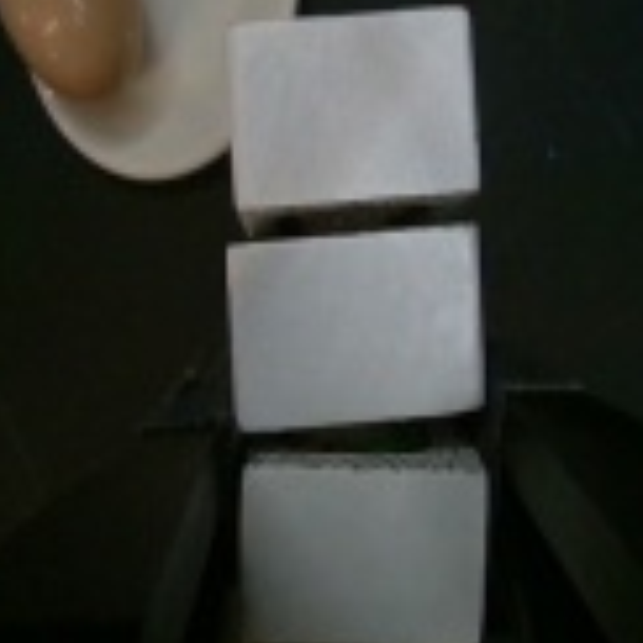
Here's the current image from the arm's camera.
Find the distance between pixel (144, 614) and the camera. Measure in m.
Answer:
0.076m
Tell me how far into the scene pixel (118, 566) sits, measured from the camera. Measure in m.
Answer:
0.083m
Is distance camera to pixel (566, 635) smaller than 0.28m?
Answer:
Yes
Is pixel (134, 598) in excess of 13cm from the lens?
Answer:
No
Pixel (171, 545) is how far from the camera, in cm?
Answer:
8.6cm
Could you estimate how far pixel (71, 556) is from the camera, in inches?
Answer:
3.3in
